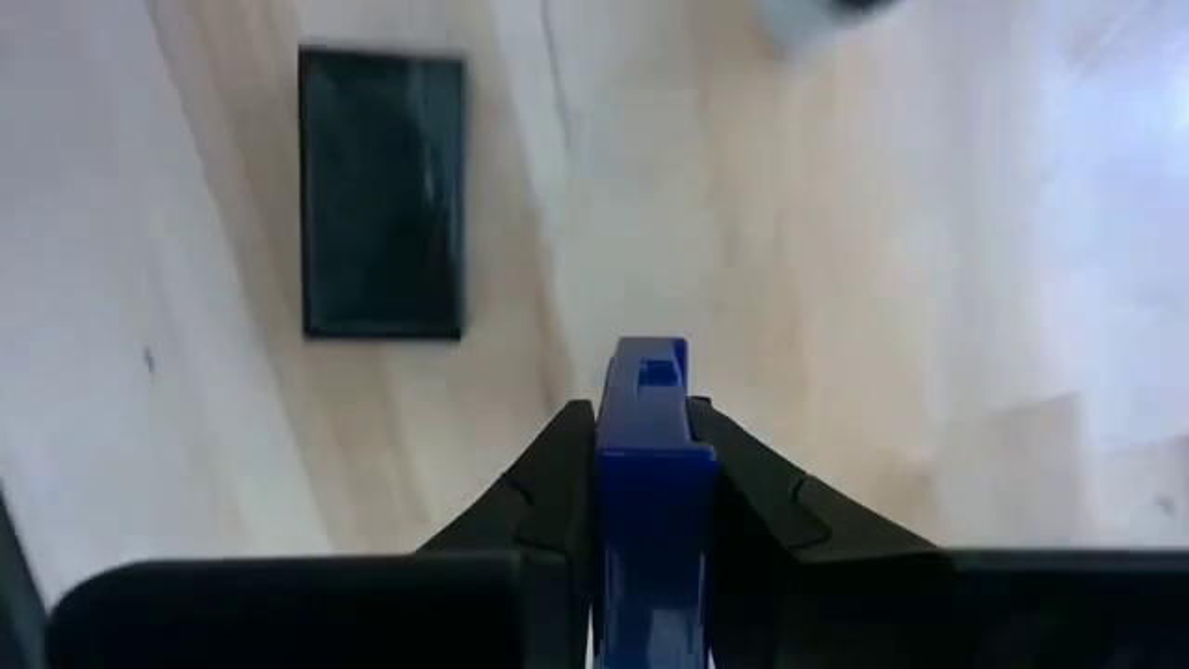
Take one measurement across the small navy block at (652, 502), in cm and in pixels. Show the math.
Actual size: about 1.4 cm
Endpoints: (599, 502), (712, 502)
Size in the image = 712 - 599 = 113 px
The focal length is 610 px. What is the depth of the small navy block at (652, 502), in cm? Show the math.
Distance = focal length * actual size / size in the image = 610 * 1.4 / 113 = 7.6 cm
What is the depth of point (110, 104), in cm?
13.7
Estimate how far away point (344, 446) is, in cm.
16.1
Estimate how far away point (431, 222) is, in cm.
13.7
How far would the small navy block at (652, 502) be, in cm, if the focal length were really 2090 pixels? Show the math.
Distance = focal length * actual size / size in the image = 2090 * 1.4 / 113 = 25.9 cm
